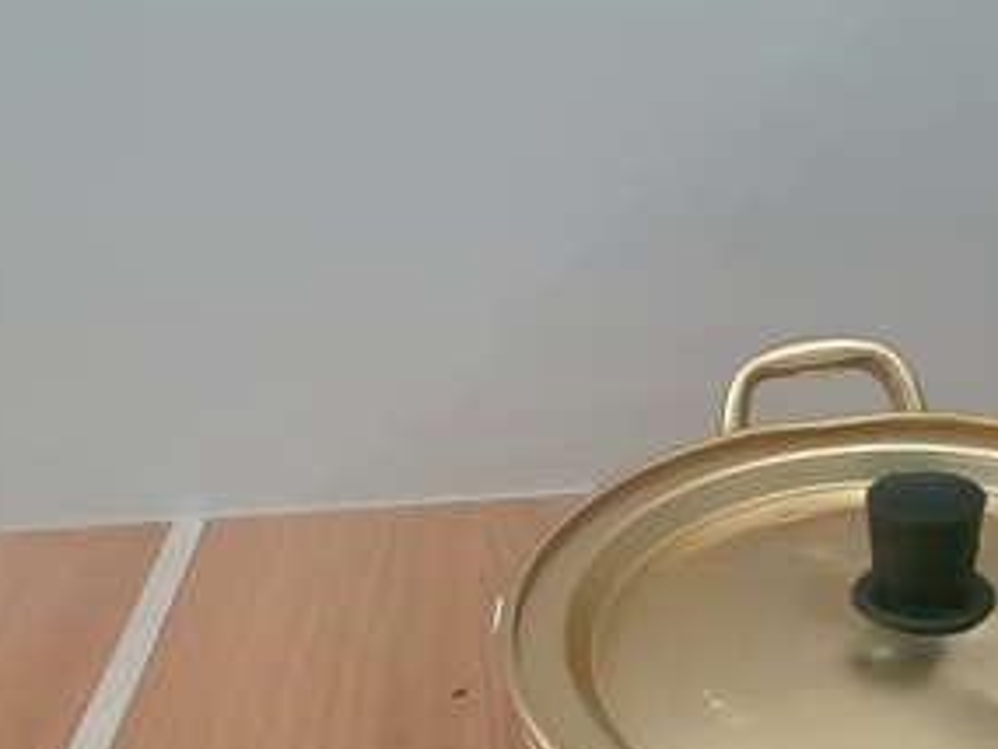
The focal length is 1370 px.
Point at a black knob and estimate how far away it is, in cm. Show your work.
Location: (922, 554)
Edge pixels: (922, 470), (922, 635)
Apparent size = 635 − 470 = 165 px
Physical size ≈ 3.3 cm
Distance = focal length × physical size ÷ apparent size = 1370 × 3.3 ÷ 165 = 27.4 cm
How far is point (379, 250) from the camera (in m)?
0.44
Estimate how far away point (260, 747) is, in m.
0.37
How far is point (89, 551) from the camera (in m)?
0.48
